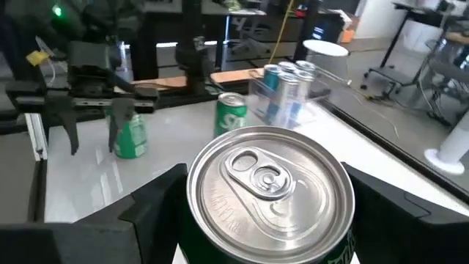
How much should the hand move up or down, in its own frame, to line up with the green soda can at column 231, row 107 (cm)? down 6.2cm
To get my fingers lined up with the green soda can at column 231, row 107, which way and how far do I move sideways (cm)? left 2.5cm
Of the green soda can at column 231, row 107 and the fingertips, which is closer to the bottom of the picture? the fingertips
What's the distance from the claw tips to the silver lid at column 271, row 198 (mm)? approximately 22mm
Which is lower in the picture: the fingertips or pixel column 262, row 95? the fingertips
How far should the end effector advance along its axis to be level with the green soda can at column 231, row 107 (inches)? approximately 14.1in
